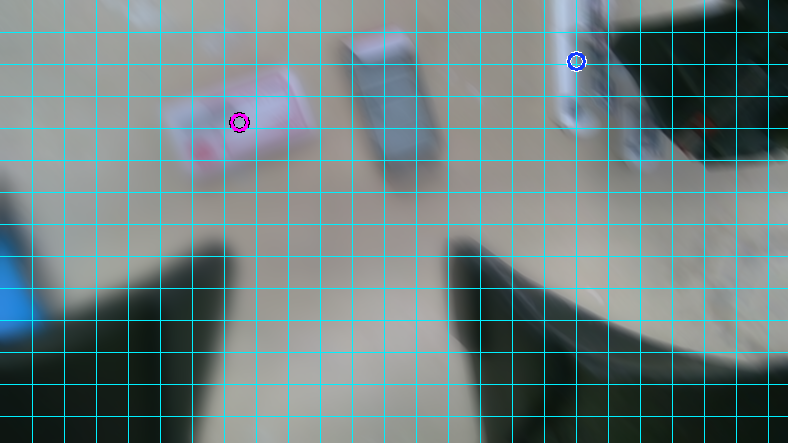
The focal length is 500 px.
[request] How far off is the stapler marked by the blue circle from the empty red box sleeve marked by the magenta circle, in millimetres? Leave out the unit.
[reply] 215
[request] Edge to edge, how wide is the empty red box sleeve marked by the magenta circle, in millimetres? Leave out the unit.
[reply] 37
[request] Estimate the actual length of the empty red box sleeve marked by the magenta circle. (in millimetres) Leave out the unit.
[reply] 68
